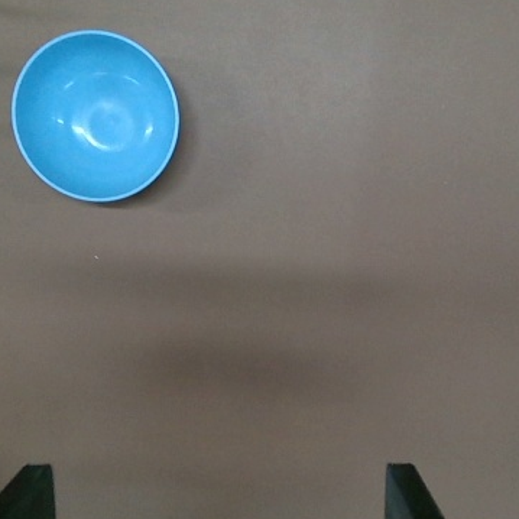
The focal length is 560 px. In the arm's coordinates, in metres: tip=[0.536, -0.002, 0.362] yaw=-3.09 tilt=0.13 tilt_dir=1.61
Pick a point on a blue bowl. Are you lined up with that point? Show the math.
Blue bowl: pixel (94, 99)
Where the gripper would land: (247, 245)
Offset right in the image: about -0.129 m
Offset up in the image: about 0.133 m
Image right, in the arm's axes = (cos(yaw), sin(yaw)) = (cos(-3.09), sin(-3.09)) = (-0.999, -0.052)
Image up, in the arm's axes = (-sin(yaw), cos(yaw)) = (0.052, -0.999)
Move = offset right * image right + offset up * image up = -0.129 * (-0.999, -0.052) + 0.133 * (0.052, -0.999) = (0.136, -0.126) m
Goal = tip + move = (0.536, -0.002) + (0.136, -0.126) = (0.672, -0.128) m
Distance to move = sqrt(0.136^2 + (-0.126)^2) = 0.185 m
Lined up (within 0.02 m)? 0.185 >= 0.02, so no
